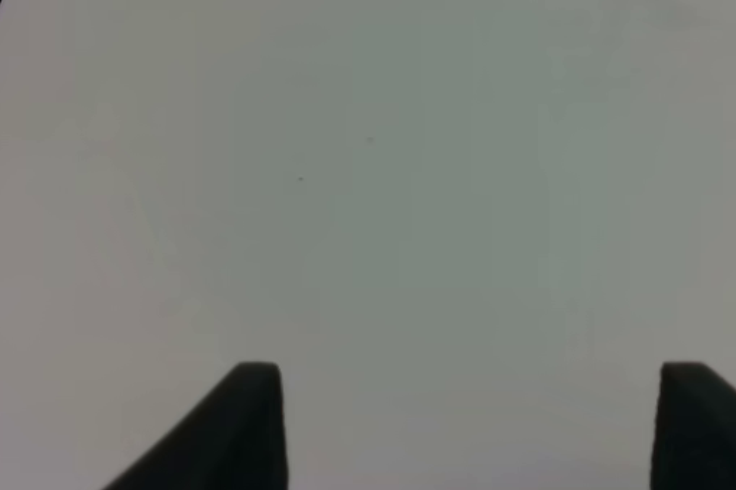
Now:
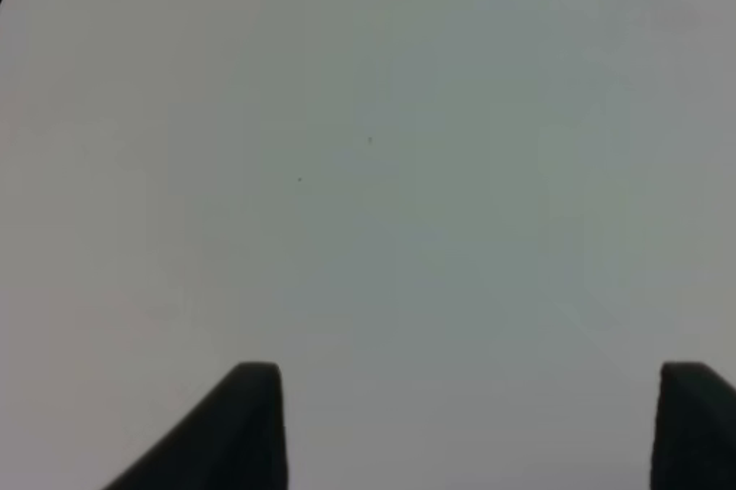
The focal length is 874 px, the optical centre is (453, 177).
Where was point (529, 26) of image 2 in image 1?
[530, 26]
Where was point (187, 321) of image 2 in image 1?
[188, 322]
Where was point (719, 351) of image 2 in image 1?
[718, 352]
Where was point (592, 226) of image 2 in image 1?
[592, 226]
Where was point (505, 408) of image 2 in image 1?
[505, 408]
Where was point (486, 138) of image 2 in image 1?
[486, 138]
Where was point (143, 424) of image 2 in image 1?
[145, 424]
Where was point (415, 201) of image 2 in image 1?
[416, 202]
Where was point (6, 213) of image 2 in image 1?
[7, 213]
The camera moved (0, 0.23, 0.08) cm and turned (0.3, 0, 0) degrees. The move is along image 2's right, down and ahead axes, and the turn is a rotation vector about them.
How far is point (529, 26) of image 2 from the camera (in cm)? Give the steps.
Match in image 1: (530, 26)
Lens distortion: small
With the camera's turn undone = (530, 26) rotated by (-0.3, 0, 0) degrees = (530, 31)
Parallax in y = 31 - 26 = 5 px, too small to triangulate
Depth: about 45.7 cm
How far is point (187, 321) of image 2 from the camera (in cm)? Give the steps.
Match in image 1: (188, 322)
Lens distortion: small
With the camera's turn undone = (188, 322) rotated by (-0.3, 0, 0) degrees = (188, 327)
Parallax in y = 327 - 321 = 6 px, too small to triangulate
Depth: about 37.4 cm
